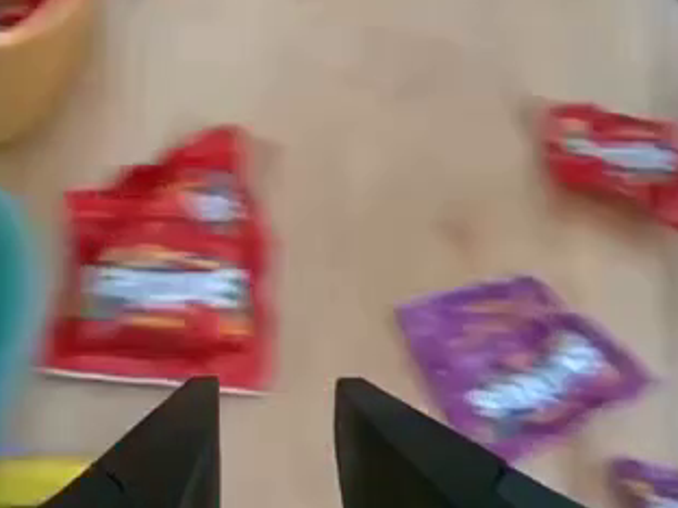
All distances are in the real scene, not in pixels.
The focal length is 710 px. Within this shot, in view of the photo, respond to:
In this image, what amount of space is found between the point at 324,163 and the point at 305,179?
1.3 centimetres

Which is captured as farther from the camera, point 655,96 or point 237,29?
point 655,96

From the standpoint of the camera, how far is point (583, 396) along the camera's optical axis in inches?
11.37

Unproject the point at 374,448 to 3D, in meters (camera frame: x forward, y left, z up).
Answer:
(0.086, -0.004, -0.024)

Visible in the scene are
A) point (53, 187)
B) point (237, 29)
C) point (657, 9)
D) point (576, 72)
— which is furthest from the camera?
point (657, 9)

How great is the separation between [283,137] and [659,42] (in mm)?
238

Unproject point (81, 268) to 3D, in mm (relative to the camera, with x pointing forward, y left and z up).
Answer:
(240, 92, -5)

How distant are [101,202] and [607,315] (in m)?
0.224

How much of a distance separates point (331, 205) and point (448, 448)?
0.227m

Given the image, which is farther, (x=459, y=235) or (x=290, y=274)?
(x=459, y=235)

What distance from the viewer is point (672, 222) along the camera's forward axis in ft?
1.174

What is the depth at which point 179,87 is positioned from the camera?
300mm

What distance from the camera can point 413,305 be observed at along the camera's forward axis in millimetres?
295

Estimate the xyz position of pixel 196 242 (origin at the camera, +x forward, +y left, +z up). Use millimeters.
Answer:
(249, 52, 4)

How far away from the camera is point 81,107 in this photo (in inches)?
11.01

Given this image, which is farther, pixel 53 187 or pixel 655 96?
pixel 655 96

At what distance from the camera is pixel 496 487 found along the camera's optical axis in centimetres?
7.1

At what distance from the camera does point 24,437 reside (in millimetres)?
221

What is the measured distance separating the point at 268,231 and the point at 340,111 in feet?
0.270

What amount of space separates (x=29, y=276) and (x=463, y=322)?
0.182m

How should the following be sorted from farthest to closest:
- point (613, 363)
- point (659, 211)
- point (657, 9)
point (657, 9) > point (659, 211) > point (613, 363)

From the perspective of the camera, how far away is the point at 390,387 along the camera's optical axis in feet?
0.913

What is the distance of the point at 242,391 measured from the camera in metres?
0.254
